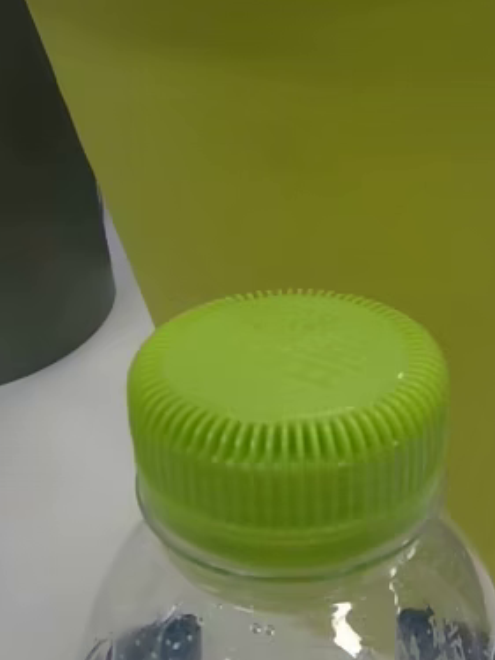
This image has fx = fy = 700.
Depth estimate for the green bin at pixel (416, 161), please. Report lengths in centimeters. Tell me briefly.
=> The green bin at pixel (416, 161) sits about 11.5 centimeters away.
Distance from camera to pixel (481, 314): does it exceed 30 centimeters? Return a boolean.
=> false
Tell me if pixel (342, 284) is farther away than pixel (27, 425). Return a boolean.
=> false
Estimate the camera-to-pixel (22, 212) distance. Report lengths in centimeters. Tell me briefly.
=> Somewhere near 36.1 centimeters.
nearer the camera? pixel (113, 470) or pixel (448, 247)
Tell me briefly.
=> I'd say pixel (448, 247).
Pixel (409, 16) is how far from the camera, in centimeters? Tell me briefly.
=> It's 9.9 centimeters away.
